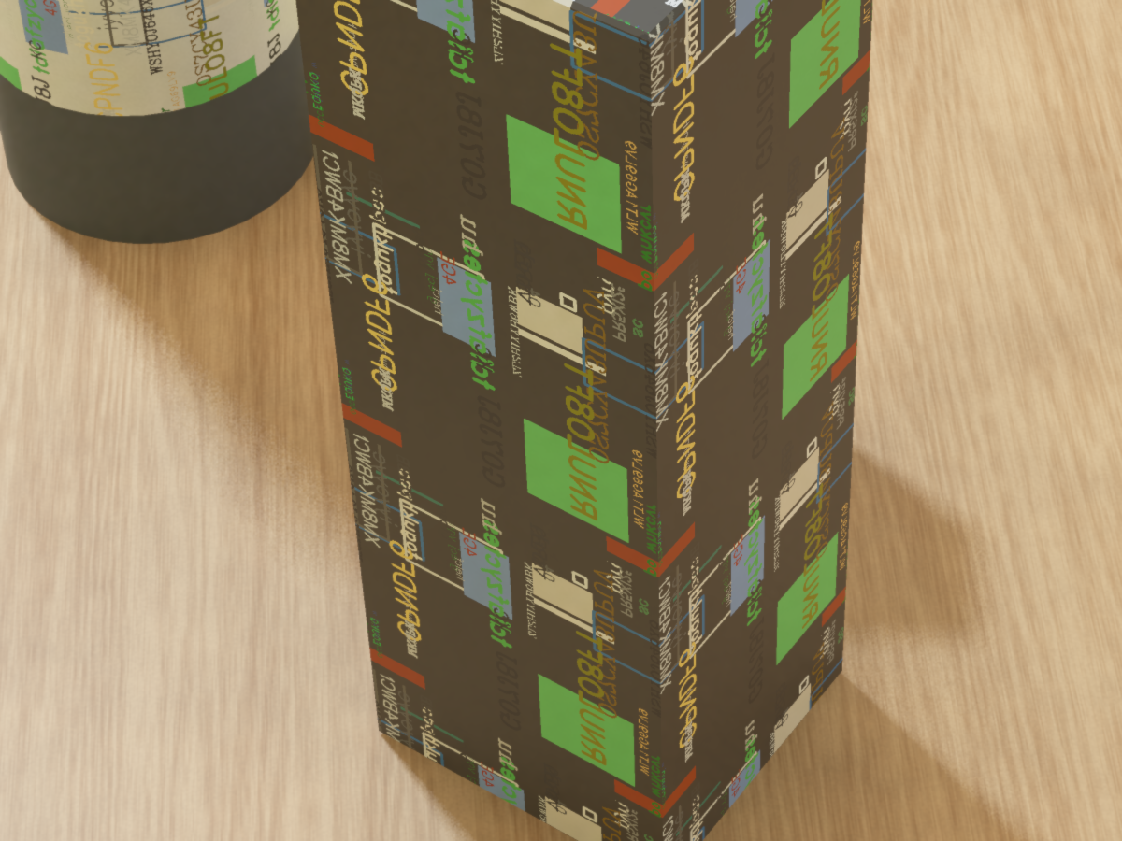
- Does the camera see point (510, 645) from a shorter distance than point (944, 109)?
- Yes
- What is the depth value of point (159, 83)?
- 75.5 cm
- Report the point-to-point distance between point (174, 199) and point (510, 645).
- 19.1 cm
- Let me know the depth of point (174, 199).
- 78.1 cm
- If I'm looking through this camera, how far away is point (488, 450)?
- 59.7 cm
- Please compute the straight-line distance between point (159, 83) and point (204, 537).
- 10.6 cm
